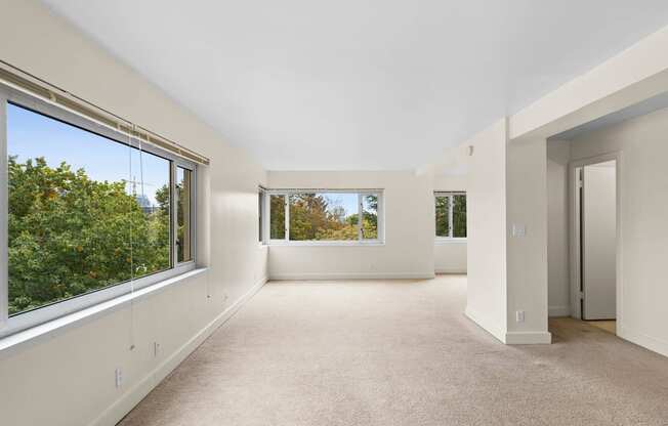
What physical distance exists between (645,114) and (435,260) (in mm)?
5057

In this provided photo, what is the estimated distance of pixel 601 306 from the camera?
461cm

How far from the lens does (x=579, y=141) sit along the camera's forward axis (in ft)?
14.9

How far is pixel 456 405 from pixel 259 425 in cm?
129

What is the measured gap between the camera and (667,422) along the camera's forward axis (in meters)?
2.26

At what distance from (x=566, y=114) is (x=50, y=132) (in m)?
3.38

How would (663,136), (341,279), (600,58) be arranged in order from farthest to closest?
(341,279)
(663,136)
(600,58)

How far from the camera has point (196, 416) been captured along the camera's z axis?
7.62 feet

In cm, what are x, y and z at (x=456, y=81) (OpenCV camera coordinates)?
(89, -95, 267)

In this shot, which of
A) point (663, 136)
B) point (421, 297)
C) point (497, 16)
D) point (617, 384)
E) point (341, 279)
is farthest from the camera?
point (341, 279)

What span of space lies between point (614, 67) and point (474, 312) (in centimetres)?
310

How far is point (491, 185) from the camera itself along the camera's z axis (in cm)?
408

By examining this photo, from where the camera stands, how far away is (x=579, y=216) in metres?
4.64

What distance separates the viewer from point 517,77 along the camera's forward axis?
2.62 meters

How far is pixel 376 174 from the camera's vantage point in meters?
7.76

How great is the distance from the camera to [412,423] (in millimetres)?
2248

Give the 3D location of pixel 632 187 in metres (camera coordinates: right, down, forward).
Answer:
(3.05, -0.26, 3.76)

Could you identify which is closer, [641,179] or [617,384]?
[617,384]

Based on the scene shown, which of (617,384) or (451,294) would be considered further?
(451,294)

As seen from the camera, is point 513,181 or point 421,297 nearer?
point 513,181

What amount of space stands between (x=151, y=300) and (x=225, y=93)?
1681 millimetres

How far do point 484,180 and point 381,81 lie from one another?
222 centimetres

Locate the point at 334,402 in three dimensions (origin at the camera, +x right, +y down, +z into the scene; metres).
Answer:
(0.00, 1.29, 2.50)
